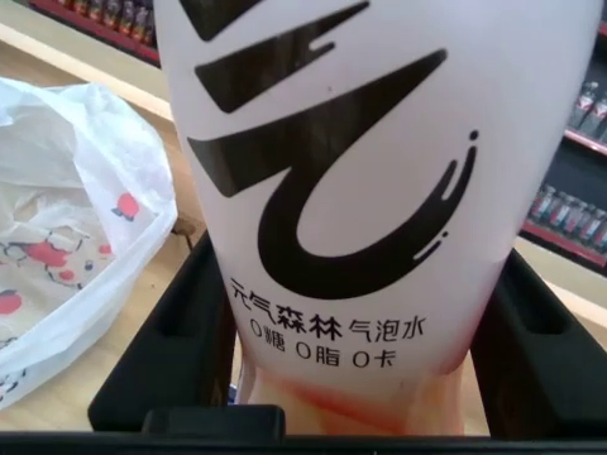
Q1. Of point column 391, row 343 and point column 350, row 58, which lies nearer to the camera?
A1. point column 350, row 58

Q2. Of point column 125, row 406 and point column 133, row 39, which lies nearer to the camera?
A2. point column 125, row 406

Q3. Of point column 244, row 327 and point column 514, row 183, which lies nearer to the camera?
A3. point column 514, row 183

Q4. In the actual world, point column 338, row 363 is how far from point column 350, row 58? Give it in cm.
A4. 5.5

